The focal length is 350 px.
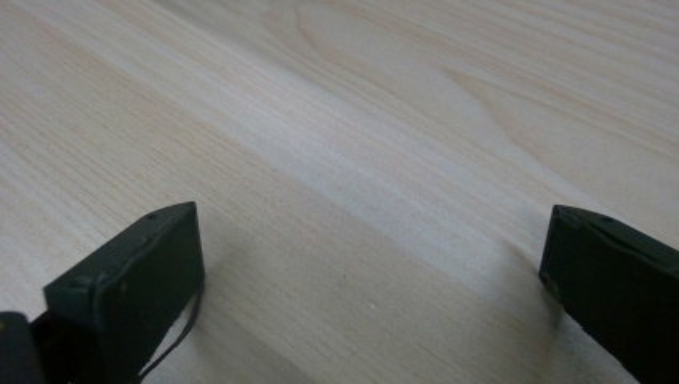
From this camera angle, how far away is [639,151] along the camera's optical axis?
11.5 cm

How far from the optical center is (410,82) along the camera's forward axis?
129mm

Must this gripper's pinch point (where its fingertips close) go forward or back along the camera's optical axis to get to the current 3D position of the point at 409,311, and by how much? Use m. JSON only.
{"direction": "back", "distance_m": 0.020}

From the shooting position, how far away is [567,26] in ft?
0.471

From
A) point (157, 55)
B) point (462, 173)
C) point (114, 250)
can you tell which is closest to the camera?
point (114, 250)

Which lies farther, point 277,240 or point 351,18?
point 351,18

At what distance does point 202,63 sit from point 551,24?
0.470ft

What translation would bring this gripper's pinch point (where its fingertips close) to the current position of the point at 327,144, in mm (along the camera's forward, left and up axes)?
(4, 13, 22)

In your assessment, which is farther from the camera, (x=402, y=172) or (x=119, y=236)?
(x=402, y=172)

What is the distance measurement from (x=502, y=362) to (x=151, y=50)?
6.32 inches

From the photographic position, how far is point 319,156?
11.5cm

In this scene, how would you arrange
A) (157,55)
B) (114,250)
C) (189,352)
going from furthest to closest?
(157,55)
(189,352)
(114,250)

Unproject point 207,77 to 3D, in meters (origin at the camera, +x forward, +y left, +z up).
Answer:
(0.131, 0.050, 0.043)

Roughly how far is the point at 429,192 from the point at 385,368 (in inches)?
2.05

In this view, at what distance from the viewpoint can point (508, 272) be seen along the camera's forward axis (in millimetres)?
97

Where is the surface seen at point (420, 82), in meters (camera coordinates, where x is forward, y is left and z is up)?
(0.129, -0.030, 0.041)

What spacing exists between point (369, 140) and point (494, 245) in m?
0.051

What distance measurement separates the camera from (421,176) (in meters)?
0.111

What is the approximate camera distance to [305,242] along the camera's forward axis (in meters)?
0.101

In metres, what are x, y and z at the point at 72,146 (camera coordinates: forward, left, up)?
(0.117, 0.090, 0.015)

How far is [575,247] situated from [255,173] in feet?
0.288

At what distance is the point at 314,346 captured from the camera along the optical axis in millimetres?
89

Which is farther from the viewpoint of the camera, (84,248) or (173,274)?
(84,248)

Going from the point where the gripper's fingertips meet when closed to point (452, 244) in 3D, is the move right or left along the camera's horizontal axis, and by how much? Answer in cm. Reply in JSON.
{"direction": "right", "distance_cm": 2.4}

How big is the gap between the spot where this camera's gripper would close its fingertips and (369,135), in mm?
27

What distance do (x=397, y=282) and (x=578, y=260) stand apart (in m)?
0.043

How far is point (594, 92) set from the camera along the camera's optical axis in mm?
127
